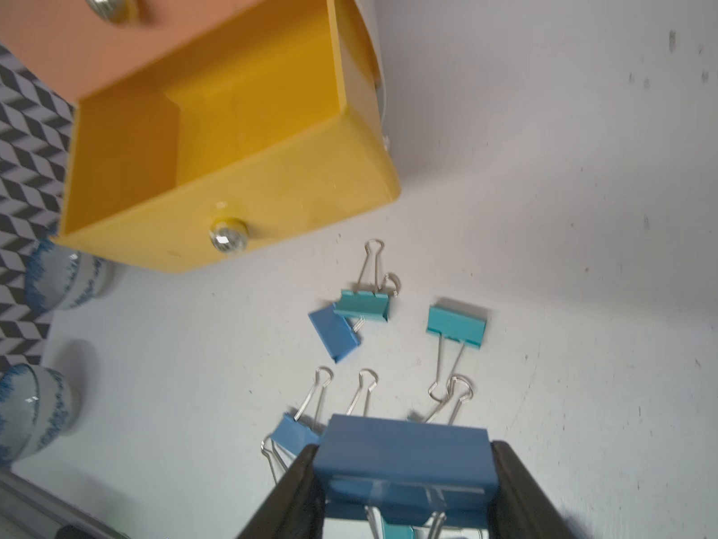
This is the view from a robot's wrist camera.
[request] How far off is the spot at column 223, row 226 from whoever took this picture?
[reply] Around 198 millimeters.
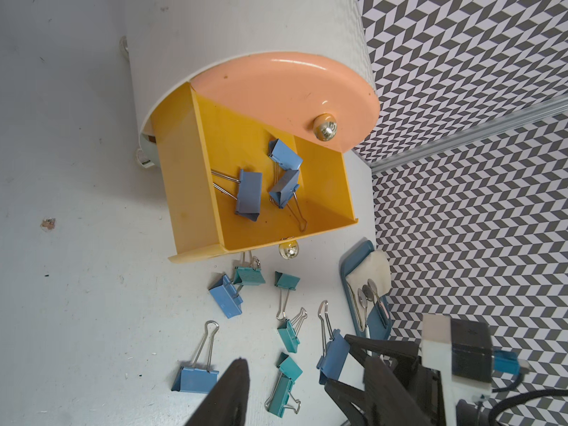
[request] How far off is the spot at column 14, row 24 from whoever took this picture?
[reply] Around 247 millimeters.
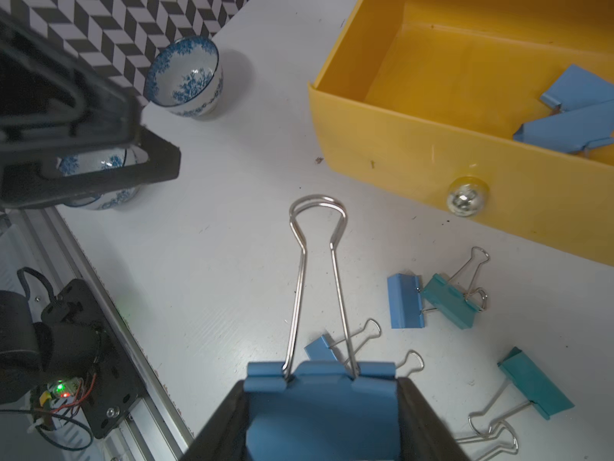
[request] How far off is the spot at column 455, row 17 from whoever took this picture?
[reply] Around 241 millimeters.
